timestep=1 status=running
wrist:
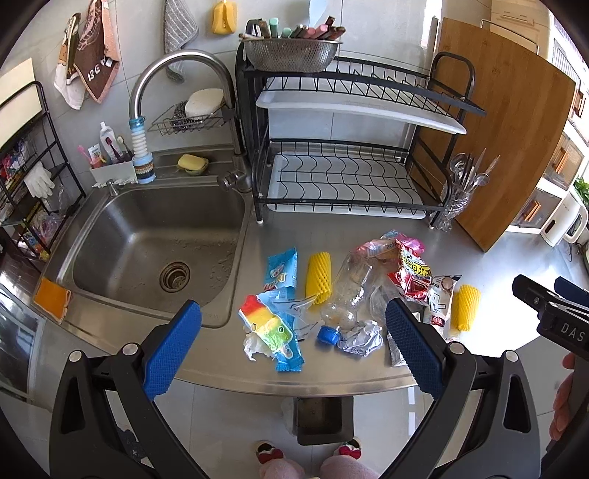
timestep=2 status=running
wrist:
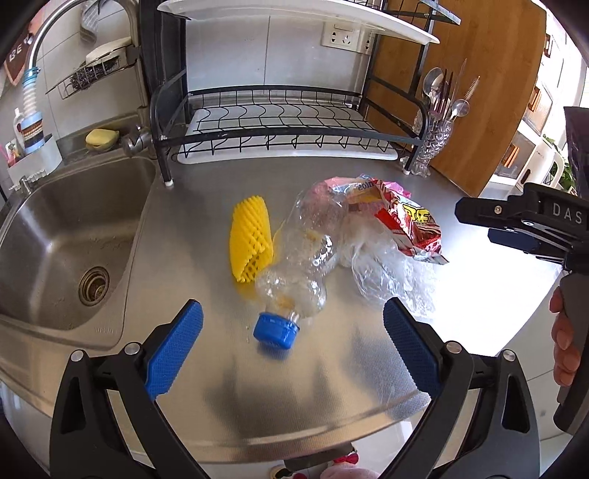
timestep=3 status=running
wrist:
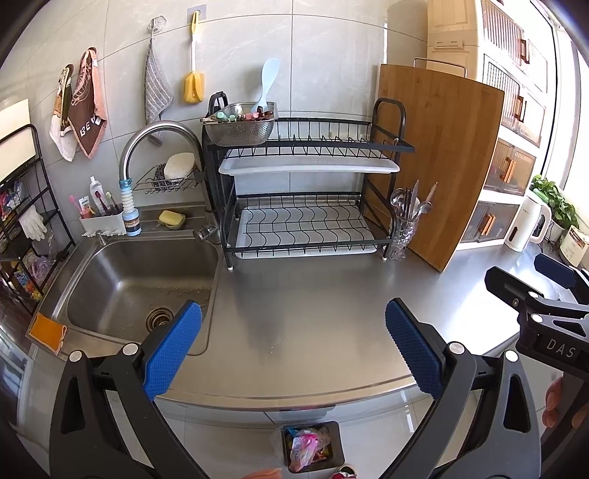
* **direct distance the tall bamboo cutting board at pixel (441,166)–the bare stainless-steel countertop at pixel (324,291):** 409 mm.
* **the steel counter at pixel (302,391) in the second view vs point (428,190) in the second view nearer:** The steel counter at pixel (302,391) in the second view.
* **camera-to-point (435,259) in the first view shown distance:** 422 mm.
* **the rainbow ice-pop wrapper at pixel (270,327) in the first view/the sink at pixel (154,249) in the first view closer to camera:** The rainbow ice-pop wrapper.
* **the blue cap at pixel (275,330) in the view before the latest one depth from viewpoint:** 143 mm.
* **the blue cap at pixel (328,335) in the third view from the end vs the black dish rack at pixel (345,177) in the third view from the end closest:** The blue cap.
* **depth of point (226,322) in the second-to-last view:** 181 mm.
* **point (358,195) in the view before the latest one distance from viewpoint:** 250 mm.
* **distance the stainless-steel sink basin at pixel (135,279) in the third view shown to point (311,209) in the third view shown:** 728 mm.
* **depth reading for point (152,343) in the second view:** 67 mm.
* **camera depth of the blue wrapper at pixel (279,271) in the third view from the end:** 375 mm.
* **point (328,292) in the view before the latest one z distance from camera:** 211 mm.
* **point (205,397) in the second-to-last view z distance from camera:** 136 mm.
